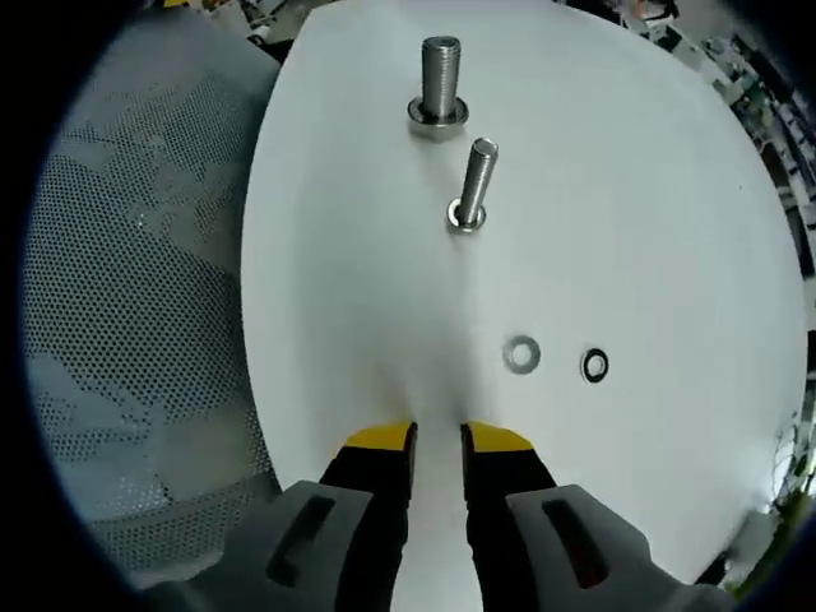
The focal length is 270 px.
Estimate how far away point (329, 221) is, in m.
0.140
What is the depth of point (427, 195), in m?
0.142
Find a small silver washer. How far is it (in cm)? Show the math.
Location: (519, 341)
Edges: (521, 335), (521, 374)
Size in the image = 374 - 335 = 39 px
Actual size ≈ 1.9 cm
Distance = focal length × actual size / size in the image = 270 × 1.9 / 39 = 13.2 cm
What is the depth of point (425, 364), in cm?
12.8
